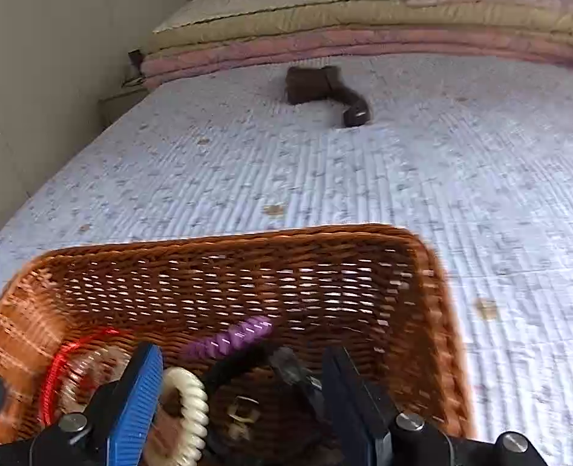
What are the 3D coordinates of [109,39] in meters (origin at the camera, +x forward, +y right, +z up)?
(1.552, -0.858, 1.000)

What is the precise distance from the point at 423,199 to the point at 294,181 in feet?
0.435

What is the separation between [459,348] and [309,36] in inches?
35.56

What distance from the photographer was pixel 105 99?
148.9cm

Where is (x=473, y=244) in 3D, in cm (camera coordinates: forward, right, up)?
(27.4, 15.1, -0.7)

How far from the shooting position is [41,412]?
17.6cm

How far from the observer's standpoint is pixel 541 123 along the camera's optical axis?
44.4cm

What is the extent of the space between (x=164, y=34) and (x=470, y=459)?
111.0 centimetres

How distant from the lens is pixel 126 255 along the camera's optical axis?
0.742ft

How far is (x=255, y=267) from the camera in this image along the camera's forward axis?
21.5 centimetres

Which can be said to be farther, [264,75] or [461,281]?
[264,75]

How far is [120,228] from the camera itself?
1.211 ft

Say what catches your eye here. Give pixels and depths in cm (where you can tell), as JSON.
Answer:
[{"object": "cream coil band", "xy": [184, 422]}, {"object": "black watch", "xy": [275, 434], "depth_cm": 15.1}, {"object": "purple coil", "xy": [230, 337], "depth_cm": 17.1}, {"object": "quilted white bed", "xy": [517, 216], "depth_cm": 29.1}, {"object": "basket", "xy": [245, 240], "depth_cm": 21.3}]

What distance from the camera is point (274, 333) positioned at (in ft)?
0.733

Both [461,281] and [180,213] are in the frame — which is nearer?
[461,281]

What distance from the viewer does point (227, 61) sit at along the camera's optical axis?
2.975 ft

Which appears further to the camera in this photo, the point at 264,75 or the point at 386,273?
the point at 264,75

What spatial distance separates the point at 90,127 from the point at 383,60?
1.307 meters
